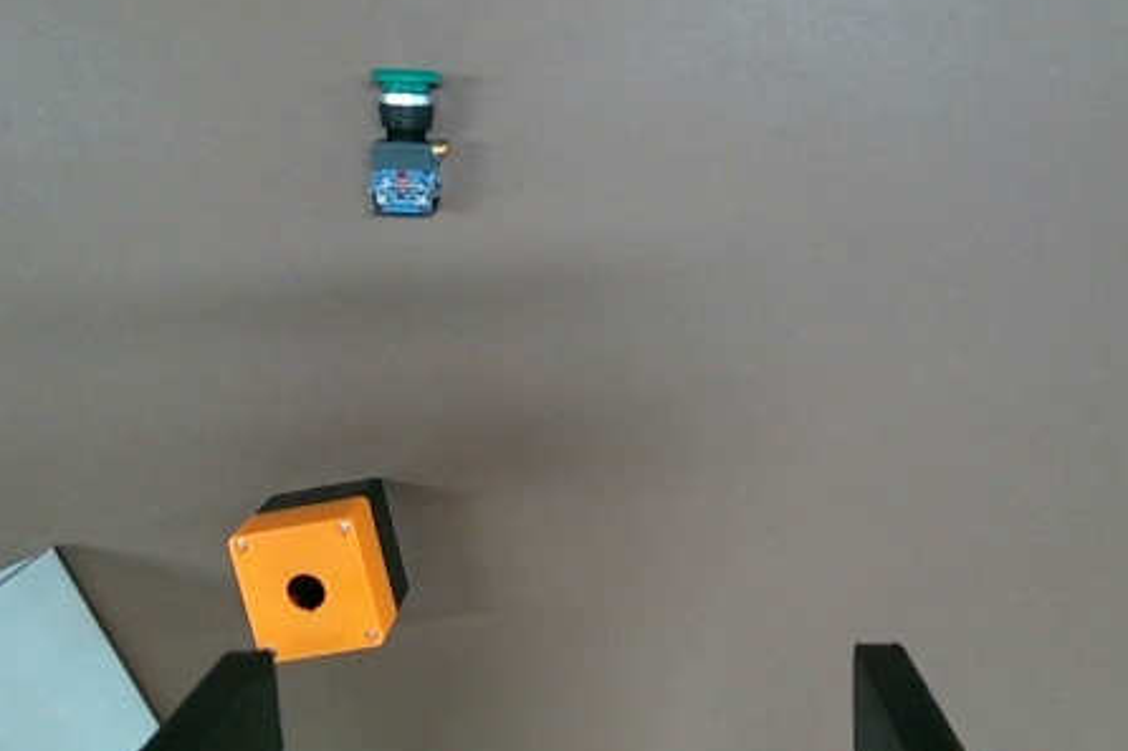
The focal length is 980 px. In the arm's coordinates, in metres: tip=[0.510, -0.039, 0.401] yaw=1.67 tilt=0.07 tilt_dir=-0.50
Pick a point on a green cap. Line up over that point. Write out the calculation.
Green cap: at (418, 82)
Going straight down, the gripper lands at: (634, 286)
Gap right in the image ≈ -0.114 m
Gap up in the image ≈ 0.116 m
Image right, in the arm's axes = (cos(yaw), sin(yaw)) = (cos(1.67), sin(1.67)) = (-0.099, 0.995)
Image up, in the arm's axes = (-sin(yaw), cos(yaw)) = (-0.995, -0.099)
Move = gap right × image right + gap up × image up = -0.114 × (-0.099, 0.995) + 0.116 × (-0.995, -0.099) = (-0.104, -0.125) m
Target = tip + move = (0.510, -0.039) + (-0.104, -0.125) = (0.406, -0.164) m
Length of the move = √((-0.104)² + (-0.125)²) = 0.163 m
Lined up before the move (within 0.02 m)? 0.163 ≥ 0.02, so no
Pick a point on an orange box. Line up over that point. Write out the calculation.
Orange box: at (317, 567)
Going straight down, the gripper lands at: (634, 286)
Gap right in the image ≈ -0.174 m
Gap up in the image ≈ -0.146 m
Image right, in the arm's axes = (cos(yaw), sin(yaw)) = (cos(1.67), sin(1.67)) = (-0.099, 0.995)
Image up, in the arm's axes = (-sin(yaw), cos(yaw)) = (-0.995, -0.099)
Move = gap right × image right + gap up × image up = -0.174 × (-0.099, 0.995) + (-0.146) × (-0.995, -0.099) = (0.162, -0.159) m
Target = tip + move = (0.510, -0.039) + (0.162, -0.159) = (0.672, -0.198) m
Length of the move = √(0.162² + (-0.159)²) = 0.227 m
Lined up before the move (within 0.02 m)? 0.227 ≥ 0.02, so no
